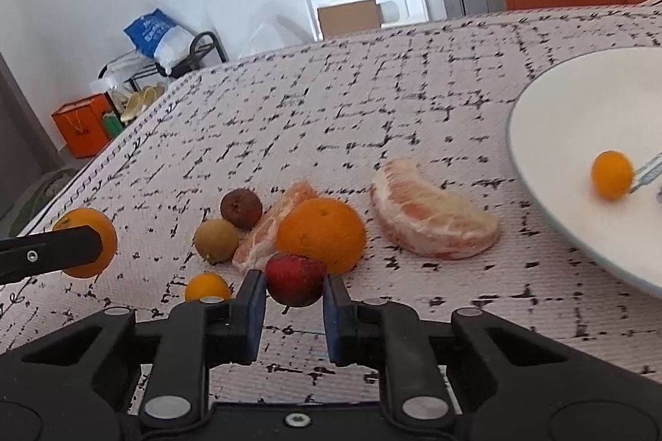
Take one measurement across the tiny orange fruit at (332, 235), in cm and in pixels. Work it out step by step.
Real size ~ 4.1 cm
Edges: (287, 215), (364, 249)
Size in pixels = sqrt((364 - 287)**2 + (249 - 215)**2) = 84 px
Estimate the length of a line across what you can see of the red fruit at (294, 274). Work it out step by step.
Real size ~ 1.6 cm
Edges: (286, 306), (300, 255)
Size in pixels = sqrt((300 - 286)**2 + (306 - 255)**2) = 53 px
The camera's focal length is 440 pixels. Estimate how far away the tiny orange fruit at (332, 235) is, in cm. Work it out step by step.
Distance = focal length * real size / size in pixels = 440 * 4.1 / 84 = 21.5 cm
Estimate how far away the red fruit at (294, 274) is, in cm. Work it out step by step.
Distance = focal length * real size / size in pixels = 440 * 1.6 / 53 = 13.3 cm
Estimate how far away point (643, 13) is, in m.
0.327
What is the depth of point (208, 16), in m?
1.889
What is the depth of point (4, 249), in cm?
14.6
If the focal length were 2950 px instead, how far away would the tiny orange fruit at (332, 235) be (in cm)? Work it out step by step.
Distance = focal length * real size / size in pixels = 2950 * 4.1 / 84 = 144.0 cm
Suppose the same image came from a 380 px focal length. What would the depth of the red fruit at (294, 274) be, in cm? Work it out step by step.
Distance = focal length * real size / size in pixels = 380 * 1.6 / 53 = 11.5 cm
